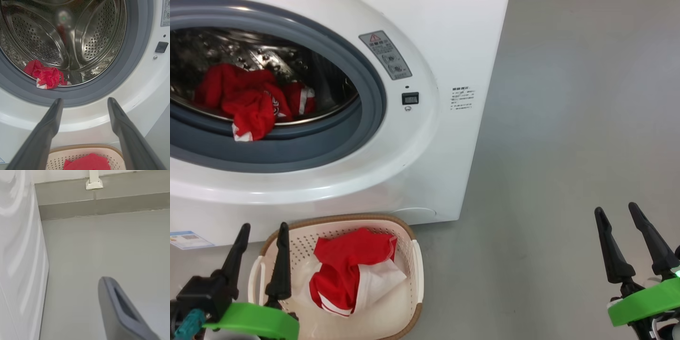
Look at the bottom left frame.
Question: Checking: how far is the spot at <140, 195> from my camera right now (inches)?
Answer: About 45.5 in.

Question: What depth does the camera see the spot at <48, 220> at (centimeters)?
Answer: About 120.3 cm.

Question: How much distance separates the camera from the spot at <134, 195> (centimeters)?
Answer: About 115.5 cm.

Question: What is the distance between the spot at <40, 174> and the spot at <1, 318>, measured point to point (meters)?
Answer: About 1.079 m.

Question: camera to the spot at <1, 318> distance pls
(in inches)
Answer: About 14.8 in.

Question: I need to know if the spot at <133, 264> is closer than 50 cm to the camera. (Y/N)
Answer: N.

